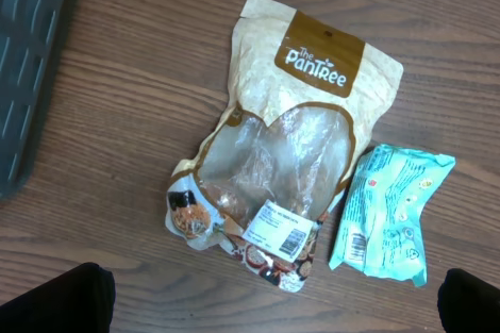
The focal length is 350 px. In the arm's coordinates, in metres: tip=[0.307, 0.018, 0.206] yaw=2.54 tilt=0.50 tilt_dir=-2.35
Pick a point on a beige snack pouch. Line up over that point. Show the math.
Beige snack pouch: pixel (254, 193)
Where the gripper would land: (250, 211)
Error right in the picture ≈ 0.003 m
Error up in the picture ≈ 0.014 m
Picture right, in the arm's axes = (cos(yaw), sin(yaw)) = (cos(2.54), sin(2.54)) = (-0.824, 0.566)
Picture up, in the arm's axes = (-sin(yaw), cos(yaw)) = (-0.566, -0.824)
Move = error right × picture right + error up × picture up = 0.003 × (-0.824, 0.566) + 0.014 × (-0.566, -0.824) = (-0.010, -0.010) m
New position = tip + move = (0.307, 0.018) + (-0.010, -0.010) = (0.297, 0.008) m
Length of the move = √((-0.010)² + (-0.010)²) = 0.014 m
Lined up before moving (within 0.02 m)? 0.014 < 0.02, so yes
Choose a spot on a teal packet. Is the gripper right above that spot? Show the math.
Teal packet: pixel (401, 175)
Where the gripper would land: (250, 211)
Error right in the picture ≈ 0.125 m
Error up in the picture ≈ 0.030 m
Picture right, in the arm's axes = (cos(yaw), sin(yaw)) = (cos(2.54), sin(2.54)) = (-0.824, 0.566)
Picture up, in the arm's axes = (-sin(yaw), cos(yaw)) = (-0.566, -0.824)
Move = error right × picture right + error up × picture up = 0.125 × (-0.824, 0.566) + 0.030 × (-0.566, -0.824) = (-0.120, 0.046) m
New position = tip + move = (0.307, 0.018) + (-0.120, 0.046) = (0.187, 0.064) m
Length of the move = √((-0.120)² + 0.046²) = 0.129 m
Lined up (within 0.02 m)? 0.129 ≥ 0.02, so no
